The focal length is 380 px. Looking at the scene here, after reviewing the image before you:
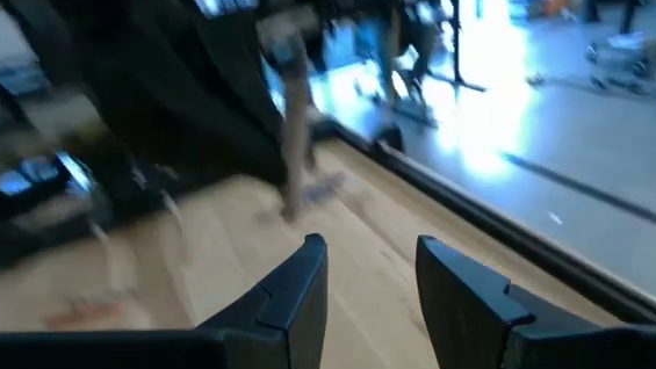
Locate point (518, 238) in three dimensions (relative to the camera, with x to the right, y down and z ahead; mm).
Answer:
(201, 57, 388)

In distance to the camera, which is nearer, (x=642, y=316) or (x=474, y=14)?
(x=642, y=316)

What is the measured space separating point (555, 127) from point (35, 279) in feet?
8.56

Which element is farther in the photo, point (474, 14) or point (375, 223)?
point (474, 14)

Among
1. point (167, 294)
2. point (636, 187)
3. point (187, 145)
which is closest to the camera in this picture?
point (187, 145)

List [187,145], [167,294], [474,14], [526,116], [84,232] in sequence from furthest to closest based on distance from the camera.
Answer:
[474,14] > [526,116] > [84,232] > [167,294] > [187,145]

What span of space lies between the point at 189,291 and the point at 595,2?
4.85 metres

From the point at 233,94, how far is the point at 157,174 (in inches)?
20.37

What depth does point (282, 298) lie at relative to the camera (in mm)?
68

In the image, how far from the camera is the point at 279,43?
19.8 cm

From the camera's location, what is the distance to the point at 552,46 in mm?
3507

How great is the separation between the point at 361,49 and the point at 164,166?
129.13 inches

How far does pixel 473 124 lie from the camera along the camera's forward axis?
2.57 metres

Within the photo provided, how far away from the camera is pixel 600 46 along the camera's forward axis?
3024mm

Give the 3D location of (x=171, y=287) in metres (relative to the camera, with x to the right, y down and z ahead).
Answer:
(-0.184, 0.121, 0.448)

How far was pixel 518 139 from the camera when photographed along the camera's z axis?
2.28m

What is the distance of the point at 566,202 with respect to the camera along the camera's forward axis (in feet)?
5.62

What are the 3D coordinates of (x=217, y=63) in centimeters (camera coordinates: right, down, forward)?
(-4.4, -4.9, 15.3)

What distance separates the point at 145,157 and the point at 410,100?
3.06 meters

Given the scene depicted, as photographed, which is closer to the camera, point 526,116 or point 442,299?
point 442,299

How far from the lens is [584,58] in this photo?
3.10 meters

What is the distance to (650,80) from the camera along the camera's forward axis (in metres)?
2.54

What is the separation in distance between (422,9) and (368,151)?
2395mm
